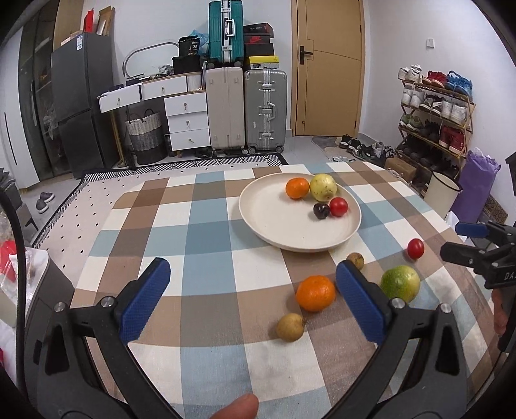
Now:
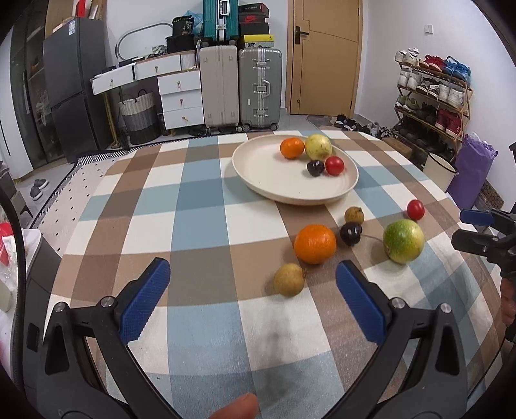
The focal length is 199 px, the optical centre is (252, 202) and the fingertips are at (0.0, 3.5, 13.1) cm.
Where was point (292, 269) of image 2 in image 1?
[293, 319]
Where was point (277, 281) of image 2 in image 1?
[279, 328]
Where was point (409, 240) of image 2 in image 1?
[404, 287]
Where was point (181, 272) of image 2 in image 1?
[193, 317]
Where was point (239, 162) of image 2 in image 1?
[245, 206]
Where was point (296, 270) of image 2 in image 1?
[297, 320]
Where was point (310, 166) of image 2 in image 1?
[315, 209]
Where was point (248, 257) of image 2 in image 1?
[254, 304]
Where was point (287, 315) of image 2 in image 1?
[288, 357]
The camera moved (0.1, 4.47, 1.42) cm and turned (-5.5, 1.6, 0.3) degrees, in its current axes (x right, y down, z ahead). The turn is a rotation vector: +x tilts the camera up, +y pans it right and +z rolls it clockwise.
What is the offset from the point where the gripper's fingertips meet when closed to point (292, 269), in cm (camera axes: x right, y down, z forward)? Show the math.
Match in image 1: (293, 319)
Lens distortion: too large to triangulate
Depth ≈ 18.6 cm
Right of the camera ≈ 3.9 cm
Down from the camera ≈ 6.7 cm
Offset = (right, down, depth) - fingertips = (3.9, 6.7, 18.6) - (0.0, 3.5, 13.1) = (3.9, 3.2, 5.5) cm
Between the fingers? no
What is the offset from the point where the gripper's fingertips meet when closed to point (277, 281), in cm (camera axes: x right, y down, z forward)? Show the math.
Match in image 1: (279, 328)
Lens distortion: too large to triangulate
Depth ≈ 18.5 cm
Right of the camera ≈ 2.4 cm
Down from the camera ≈ 7.9 cm
Offset = (right, down, depth) - fingertips = (2.4, 7.9, 18.5) - (0.0, 3.5, 13.1) = (2.4, 4.4, 5.4) cm
Between the fingers? no
